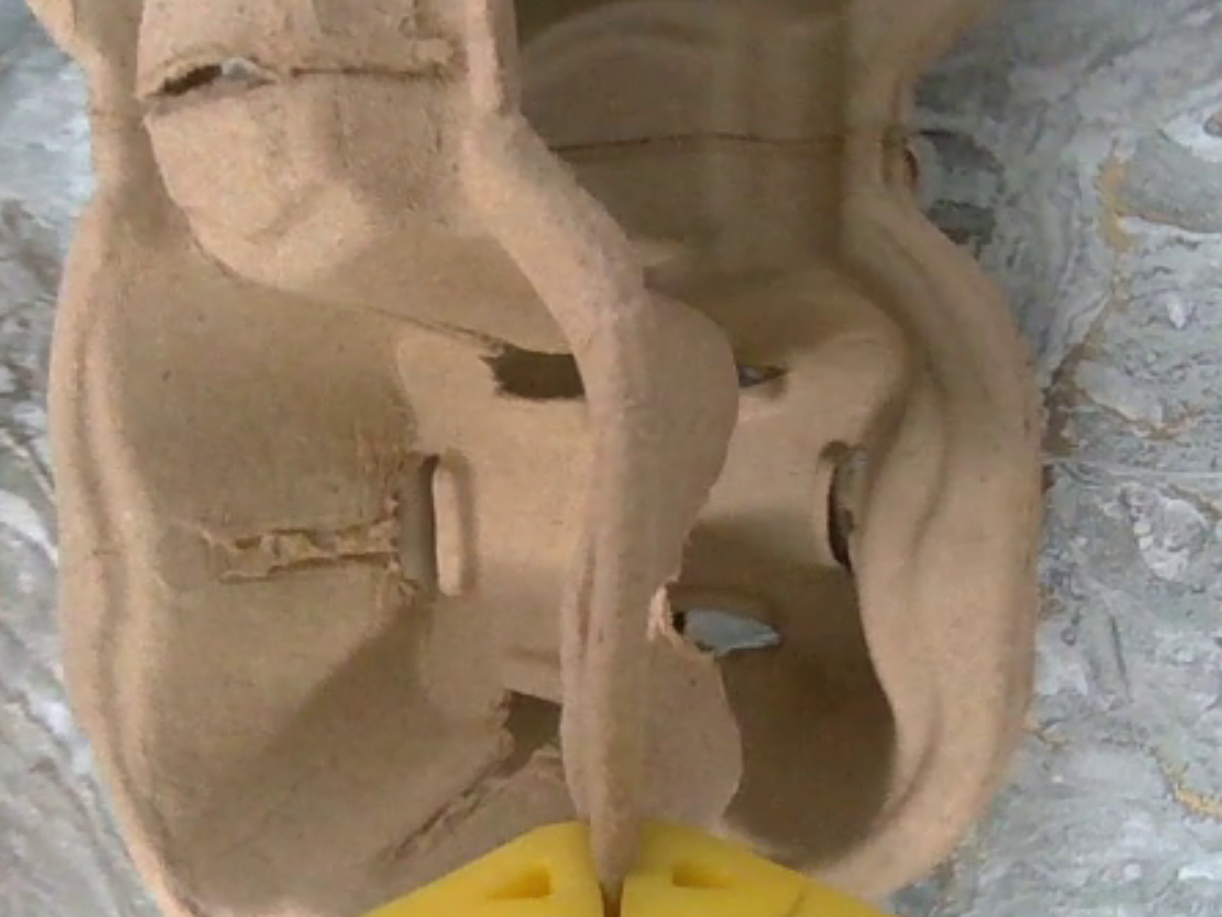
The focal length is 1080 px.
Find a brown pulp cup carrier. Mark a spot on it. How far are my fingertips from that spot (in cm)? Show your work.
Where the fingertips would meet: pixel (611, 882), depth ≈ 9.3 cm
Brown pulp cup carrier: pixel (451, 253), depth ≈ 9.9 cm
Ahead = object depth − fingertip depth = 9.9 − 9.3 = 0.6 cm
Right of the fingertips ≈ -1.5 cm
Down from the fingertips ≈ -5.6 cm
Straight-line distance = √(ahead² + right² + down²) = √(0.6² + (-1.5)² + (-5.6)²) = 5.8 cm
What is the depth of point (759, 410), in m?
0.172
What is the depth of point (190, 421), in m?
0.138
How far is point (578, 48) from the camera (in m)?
0.137
